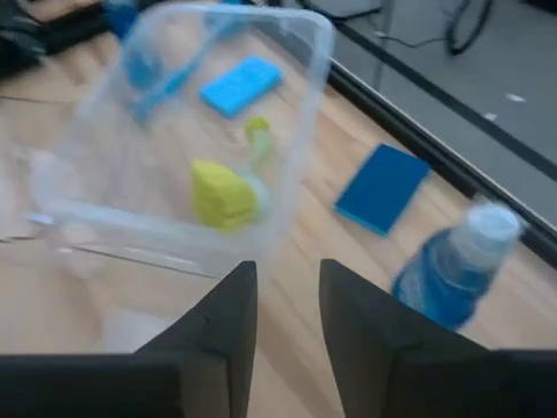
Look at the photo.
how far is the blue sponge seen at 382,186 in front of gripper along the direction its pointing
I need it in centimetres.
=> approximately 29.6 centimeters
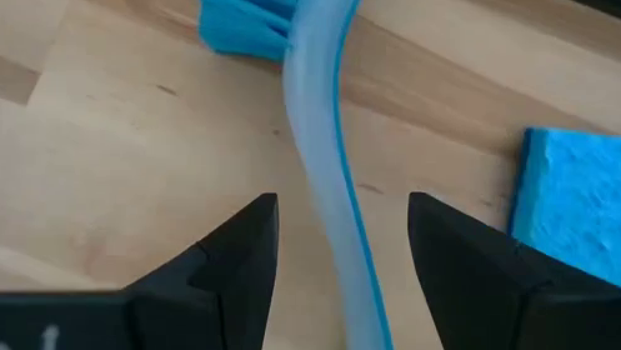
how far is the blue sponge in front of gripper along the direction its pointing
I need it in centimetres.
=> approximately 2.3 centimeters
